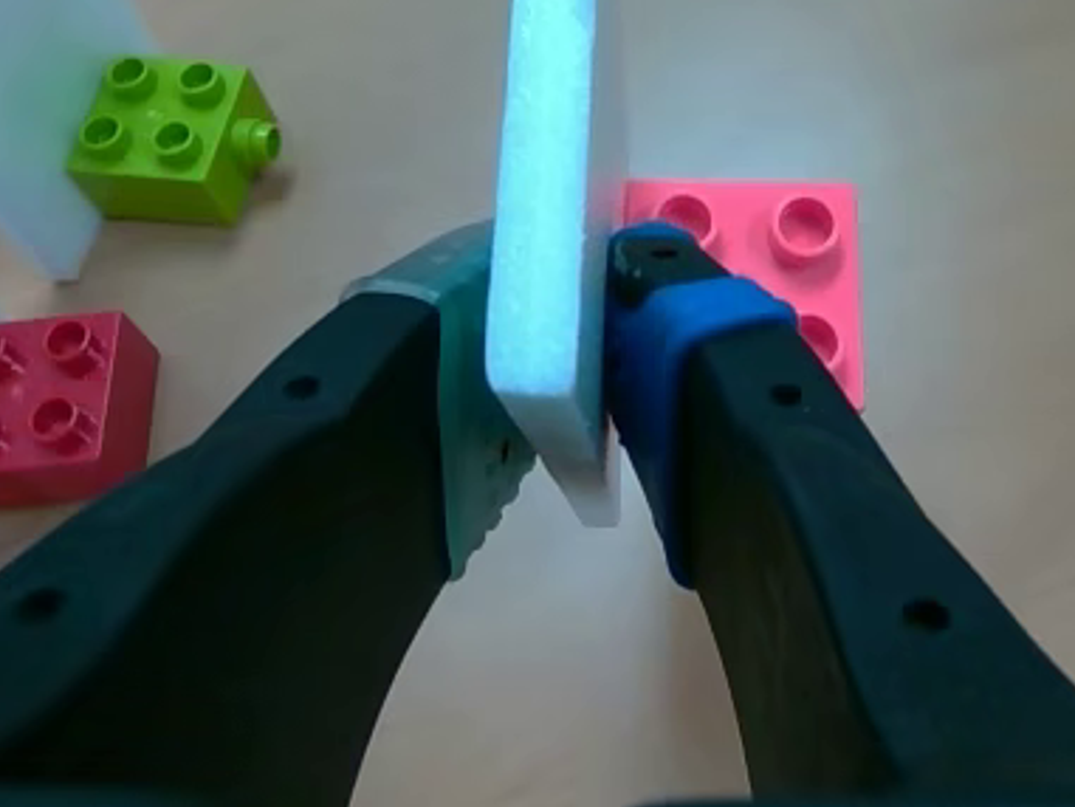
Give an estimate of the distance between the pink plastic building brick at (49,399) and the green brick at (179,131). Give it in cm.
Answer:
6.4 centimetres
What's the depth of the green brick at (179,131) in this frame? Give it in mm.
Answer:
240 millimetres
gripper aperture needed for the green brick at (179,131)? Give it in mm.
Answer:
42 millimetres
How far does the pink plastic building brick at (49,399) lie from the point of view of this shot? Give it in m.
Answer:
0.207 metres
